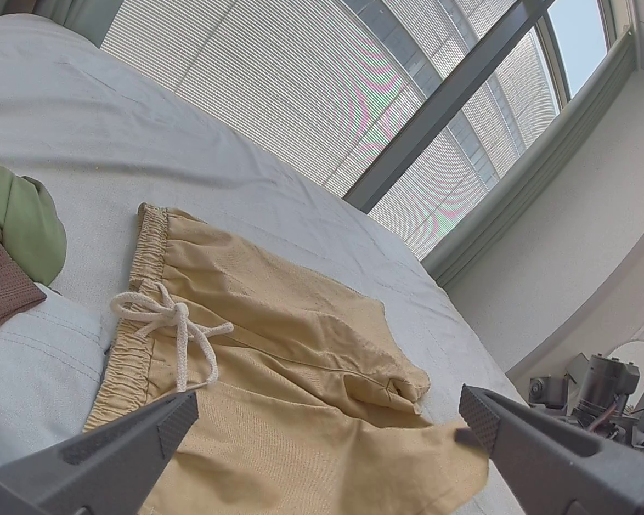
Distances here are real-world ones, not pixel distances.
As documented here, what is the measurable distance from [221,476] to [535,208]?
86.78 inches

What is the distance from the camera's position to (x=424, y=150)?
1373 millimetres

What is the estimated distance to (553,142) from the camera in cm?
142.3

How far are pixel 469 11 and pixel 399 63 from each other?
1.555 feet

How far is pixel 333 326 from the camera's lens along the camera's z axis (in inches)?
12.90

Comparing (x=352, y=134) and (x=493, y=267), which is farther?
(x=493, y=267)

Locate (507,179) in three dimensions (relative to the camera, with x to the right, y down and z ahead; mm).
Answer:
(1163, -489, 1543)

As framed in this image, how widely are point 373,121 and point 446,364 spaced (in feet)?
3.608

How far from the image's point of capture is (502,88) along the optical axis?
127.4cm

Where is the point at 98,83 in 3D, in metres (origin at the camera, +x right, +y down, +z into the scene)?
(-0.482, -0.372, 0.447)

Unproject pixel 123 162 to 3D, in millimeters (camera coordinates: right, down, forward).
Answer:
(-277, -132, 332)

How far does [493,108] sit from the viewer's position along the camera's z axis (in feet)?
4.366

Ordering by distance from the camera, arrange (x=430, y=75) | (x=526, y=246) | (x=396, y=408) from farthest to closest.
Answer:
(x=526, y=246), (x=430, y=75), (x=396, y=408)

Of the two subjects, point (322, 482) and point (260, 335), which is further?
point (260, 335)

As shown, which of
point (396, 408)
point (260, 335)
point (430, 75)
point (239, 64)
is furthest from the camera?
point (430, 75)

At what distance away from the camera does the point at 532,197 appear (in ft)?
5.363

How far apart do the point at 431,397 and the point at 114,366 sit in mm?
472

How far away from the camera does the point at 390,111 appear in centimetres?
123.9

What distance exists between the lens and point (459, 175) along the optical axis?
60.63 inches

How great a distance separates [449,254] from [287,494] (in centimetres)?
180.0

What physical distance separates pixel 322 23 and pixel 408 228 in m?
1.183

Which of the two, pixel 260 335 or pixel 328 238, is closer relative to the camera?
pixel 260 335

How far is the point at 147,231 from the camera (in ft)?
0.875
